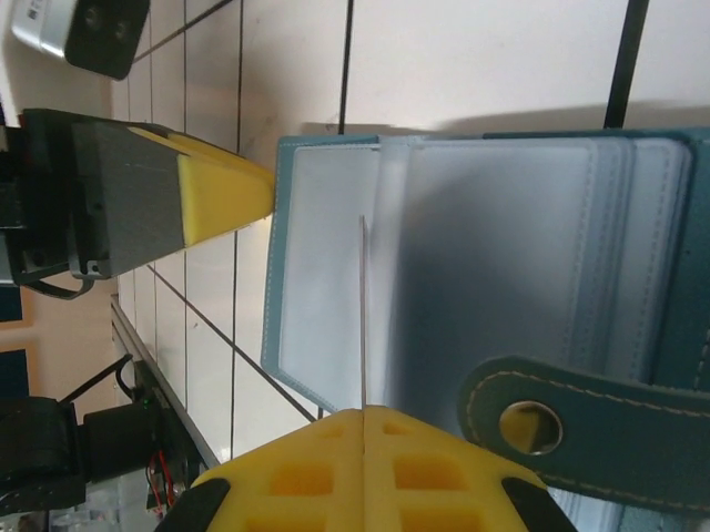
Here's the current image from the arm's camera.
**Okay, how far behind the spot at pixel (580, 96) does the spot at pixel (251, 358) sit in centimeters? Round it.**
Around 16 cm

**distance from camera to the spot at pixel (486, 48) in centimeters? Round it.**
Around 11 cm

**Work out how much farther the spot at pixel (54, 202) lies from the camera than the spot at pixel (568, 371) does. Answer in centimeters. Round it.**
Around 9 cm

